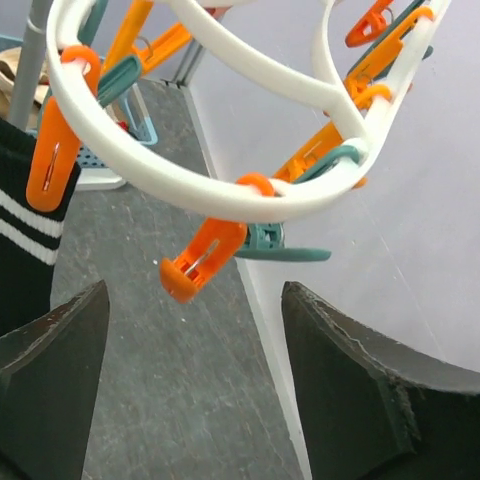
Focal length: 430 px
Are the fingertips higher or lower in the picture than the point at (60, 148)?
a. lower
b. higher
a
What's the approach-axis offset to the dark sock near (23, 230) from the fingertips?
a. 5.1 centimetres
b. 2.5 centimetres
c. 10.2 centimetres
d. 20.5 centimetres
a
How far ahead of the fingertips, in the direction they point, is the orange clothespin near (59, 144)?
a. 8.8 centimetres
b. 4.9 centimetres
b
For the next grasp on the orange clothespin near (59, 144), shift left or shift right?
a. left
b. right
a
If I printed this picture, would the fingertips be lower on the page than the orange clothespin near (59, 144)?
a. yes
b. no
a
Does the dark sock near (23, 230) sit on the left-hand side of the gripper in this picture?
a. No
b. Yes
b
